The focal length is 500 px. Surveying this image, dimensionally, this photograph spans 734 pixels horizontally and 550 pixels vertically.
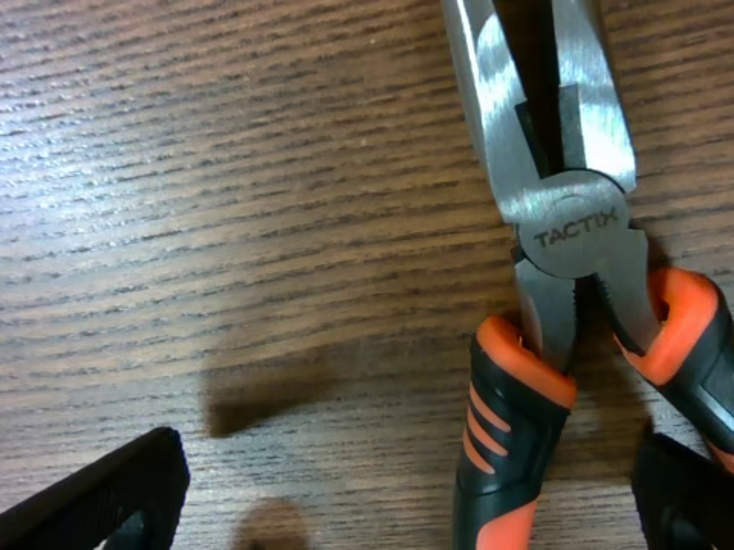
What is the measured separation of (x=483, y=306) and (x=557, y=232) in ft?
0.076

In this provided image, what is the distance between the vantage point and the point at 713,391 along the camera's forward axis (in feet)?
0.238

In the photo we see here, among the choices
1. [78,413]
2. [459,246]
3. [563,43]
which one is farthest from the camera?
[78,413]

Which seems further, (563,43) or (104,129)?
(104,129)

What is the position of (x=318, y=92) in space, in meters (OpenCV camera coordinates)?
(-0.008, -0.031, 0.085)

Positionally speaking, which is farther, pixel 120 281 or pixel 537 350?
pixel 120 281

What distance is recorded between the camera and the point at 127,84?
3.52 inches

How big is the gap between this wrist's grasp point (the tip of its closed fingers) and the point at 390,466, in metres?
0.010

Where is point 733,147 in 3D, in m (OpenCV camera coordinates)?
(0.060, -0.021, 0.076)

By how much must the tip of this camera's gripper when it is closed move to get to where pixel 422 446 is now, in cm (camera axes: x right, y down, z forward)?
(0.4, 0.0, 0.6)

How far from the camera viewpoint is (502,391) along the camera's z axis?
7.7cm

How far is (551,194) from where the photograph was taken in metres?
0.070

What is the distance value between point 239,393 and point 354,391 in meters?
0.024

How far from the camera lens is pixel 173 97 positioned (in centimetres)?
8.9

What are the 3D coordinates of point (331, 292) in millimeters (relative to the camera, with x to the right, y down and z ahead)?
(-6, 3, 94)

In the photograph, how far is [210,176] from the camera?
0.093 meters

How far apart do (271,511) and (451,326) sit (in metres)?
0.059

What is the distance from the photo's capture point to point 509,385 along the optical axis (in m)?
0.077

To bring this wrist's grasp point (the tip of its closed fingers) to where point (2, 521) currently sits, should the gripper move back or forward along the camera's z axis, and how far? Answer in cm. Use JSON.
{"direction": "back", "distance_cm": 3.1}

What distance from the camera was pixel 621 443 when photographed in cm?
9.4

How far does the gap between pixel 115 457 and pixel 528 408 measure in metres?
0.065

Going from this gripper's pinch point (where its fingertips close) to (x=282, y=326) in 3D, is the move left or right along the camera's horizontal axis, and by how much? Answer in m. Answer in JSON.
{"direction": "left", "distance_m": 0.024}

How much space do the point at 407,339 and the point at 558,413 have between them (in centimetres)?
3.0

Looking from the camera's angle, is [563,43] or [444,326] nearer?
[563,43]

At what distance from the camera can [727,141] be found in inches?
3.01

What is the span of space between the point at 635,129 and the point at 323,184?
54 millimetres

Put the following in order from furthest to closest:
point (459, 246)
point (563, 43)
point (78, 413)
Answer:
point (78, 413) > point (459, 246) > point (563, 43)
